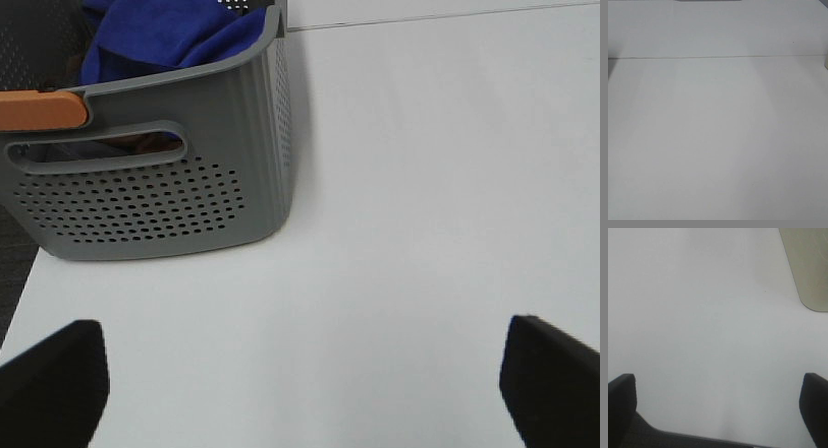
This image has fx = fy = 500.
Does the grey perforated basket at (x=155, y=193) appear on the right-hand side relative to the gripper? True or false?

false

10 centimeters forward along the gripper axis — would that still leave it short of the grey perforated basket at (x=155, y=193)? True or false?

true

